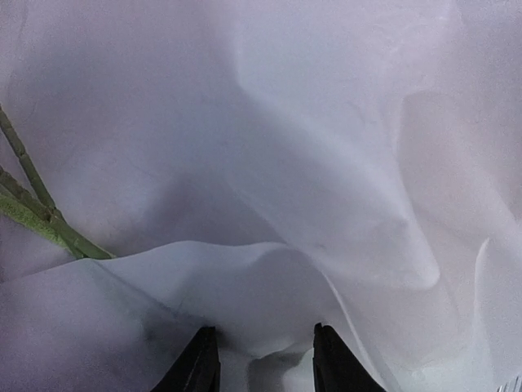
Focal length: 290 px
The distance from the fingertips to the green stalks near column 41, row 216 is 4 inches.
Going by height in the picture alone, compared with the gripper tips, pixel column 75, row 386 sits lower.
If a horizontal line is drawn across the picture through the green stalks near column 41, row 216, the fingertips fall below it.
